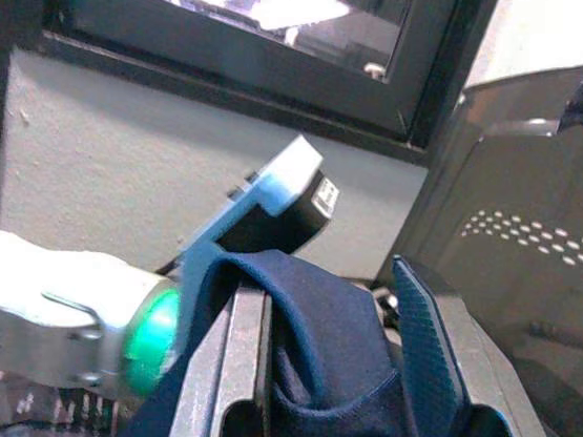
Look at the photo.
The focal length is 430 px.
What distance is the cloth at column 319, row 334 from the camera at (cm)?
The cloth at column 319, row 334 sits about 9 centimeters away.
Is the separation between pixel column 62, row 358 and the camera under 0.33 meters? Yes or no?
Yes
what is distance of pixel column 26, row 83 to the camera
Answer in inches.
That's 21 inches.
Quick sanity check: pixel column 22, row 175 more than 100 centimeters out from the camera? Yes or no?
No
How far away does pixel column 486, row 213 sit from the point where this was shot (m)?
0.46 meters.
